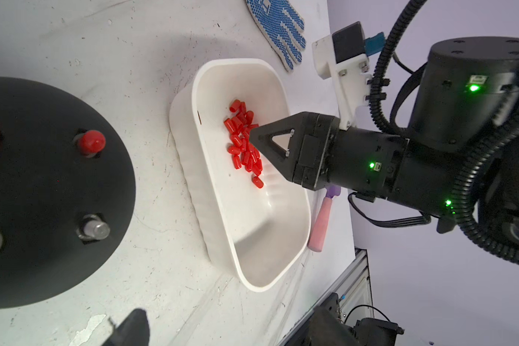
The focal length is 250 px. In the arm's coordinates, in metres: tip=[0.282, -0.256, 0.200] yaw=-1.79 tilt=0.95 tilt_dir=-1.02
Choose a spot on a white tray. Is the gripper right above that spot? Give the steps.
White tray: pixel (253, 222)
Going straight down, the gripper lands at: (90, 263)
Offset right in the picture ~ 0.217 m
Offset up in the picture ~ 0.030 m
Picture right, in the arm's axes = (cos(yaw), sin(yaw)) = (cos(-1.79), sin(-1.79)) = (-0.217, -0.976)
Picture up, in the arm's axes = (-sin(yaw), cos(yaw)) = (0.976, -0.217)
Move = offset right * picture right + offset up * picture up = 0.217 * (-0.217, -0.976) + 0.030 * (0.976, -0.217) = (-0.018, -0.218) m
New position = tip + move = (0.282, -0.256) + (-0.018, -0.218) = (0.264, -0.474) m
Length of the move = sqrt((-0.018)**2 + (-0.218)**2) = 0.219 m
Lined up (within 0.02 m)? 0.219 >= 0.02, so no
